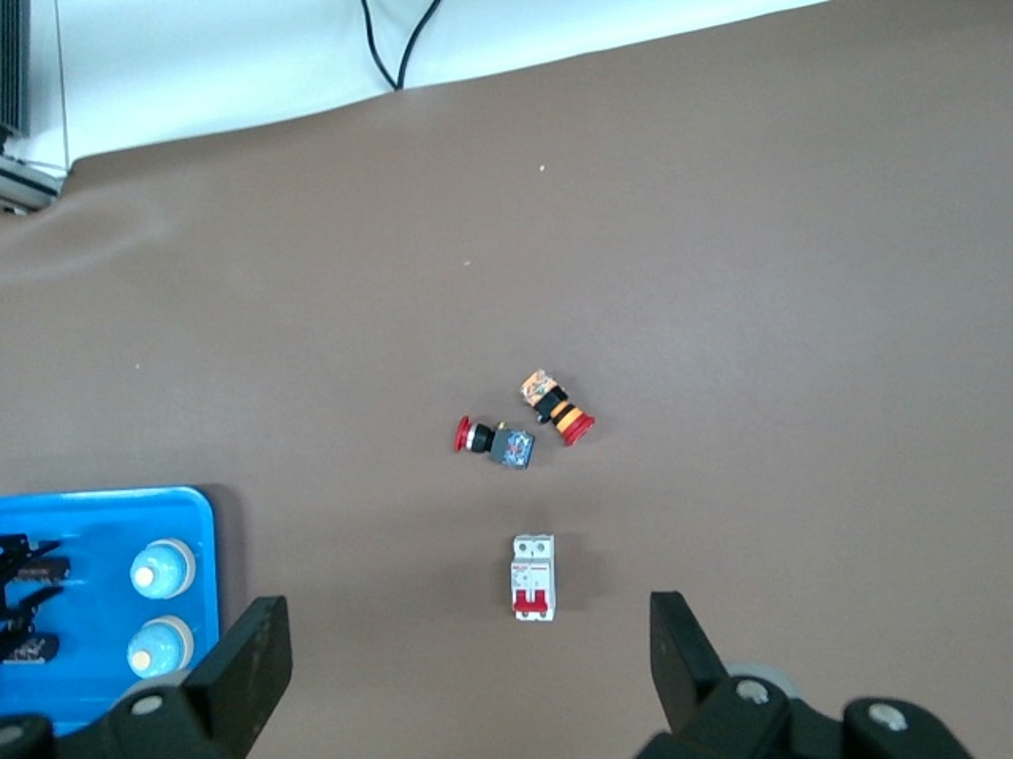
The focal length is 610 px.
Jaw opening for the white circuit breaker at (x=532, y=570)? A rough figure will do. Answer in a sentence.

The white circuit breaker at (x=532, y=570) measures 4 cm across.

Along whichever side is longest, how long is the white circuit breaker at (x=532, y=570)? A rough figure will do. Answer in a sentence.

A ruler laid along the white circuit breaker at (x=532, y=570) would read about 8 cm.

